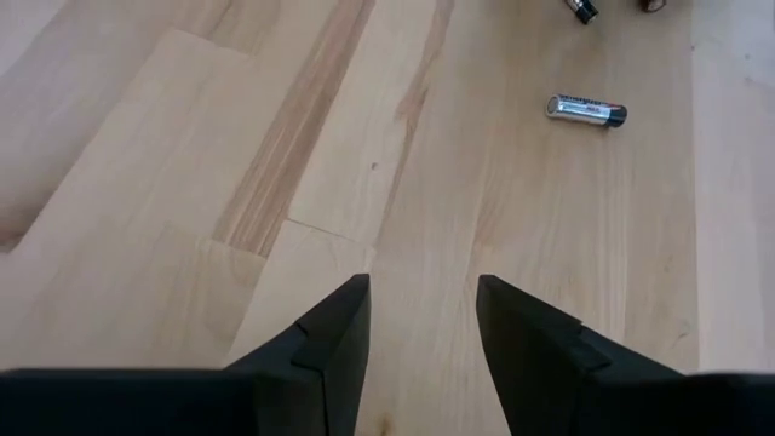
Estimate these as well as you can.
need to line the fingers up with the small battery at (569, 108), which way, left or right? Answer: right
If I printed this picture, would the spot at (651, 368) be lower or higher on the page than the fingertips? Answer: The spot at (651, 368) is lower in the picture.
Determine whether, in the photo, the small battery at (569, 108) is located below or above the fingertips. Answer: In the photo, the small battery at (569, 108) is above the fingertips.
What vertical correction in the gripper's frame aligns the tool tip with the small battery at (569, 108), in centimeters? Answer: Go 3.5 centimeters up.
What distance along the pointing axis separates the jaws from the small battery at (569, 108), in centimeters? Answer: 15.6 centimeters or so.
